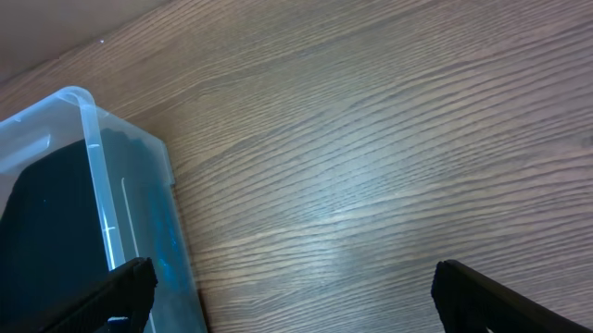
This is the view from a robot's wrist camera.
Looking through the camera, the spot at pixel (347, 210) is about 0.343 m away.
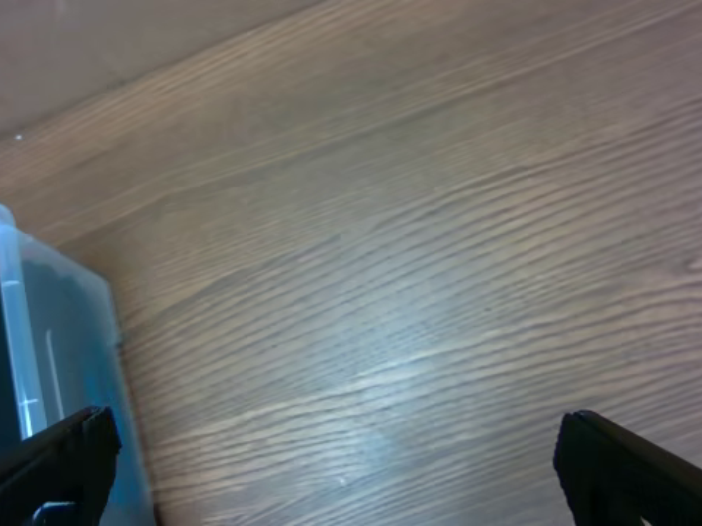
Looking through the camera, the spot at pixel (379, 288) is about 0.400 m away.
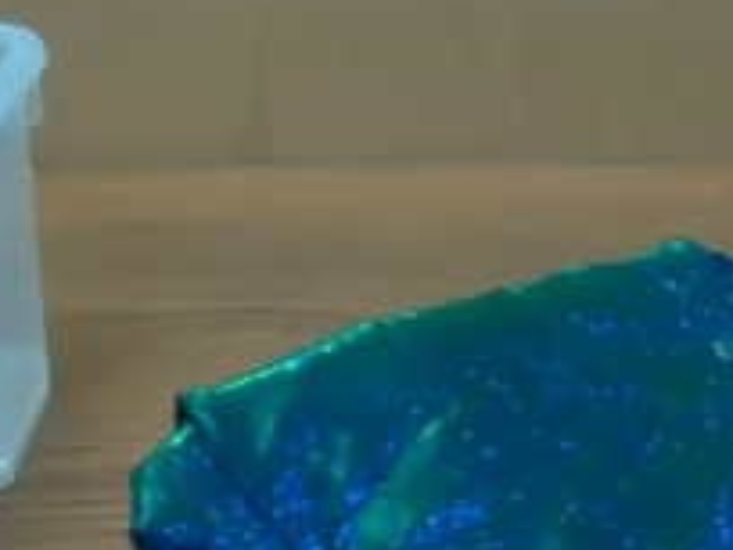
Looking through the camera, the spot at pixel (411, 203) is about 0.593 m away.
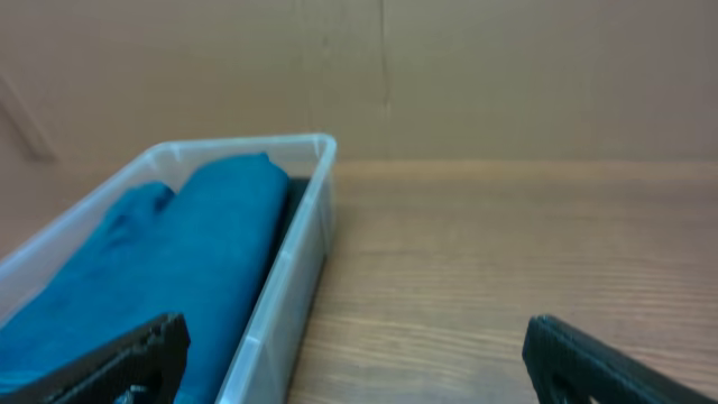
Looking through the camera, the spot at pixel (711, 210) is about 0.485 m away.
